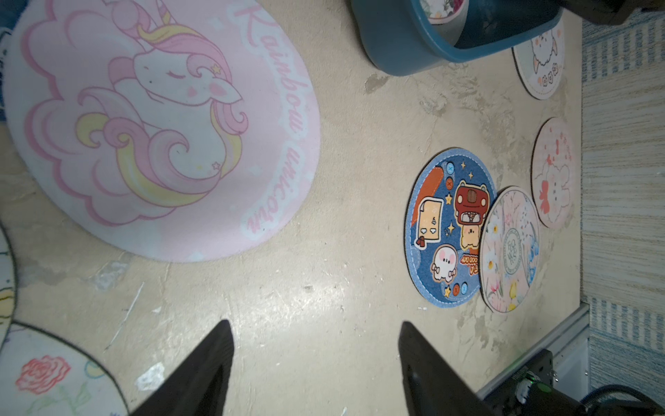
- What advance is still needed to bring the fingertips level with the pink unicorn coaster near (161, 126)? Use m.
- 0.09 m
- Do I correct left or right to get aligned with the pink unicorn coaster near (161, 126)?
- left
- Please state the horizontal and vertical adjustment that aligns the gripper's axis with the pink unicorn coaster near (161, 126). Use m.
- left 0.10 m / up 0.06 m
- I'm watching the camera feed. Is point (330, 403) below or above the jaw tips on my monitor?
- below
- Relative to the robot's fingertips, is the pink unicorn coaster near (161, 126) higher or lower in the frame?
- higher
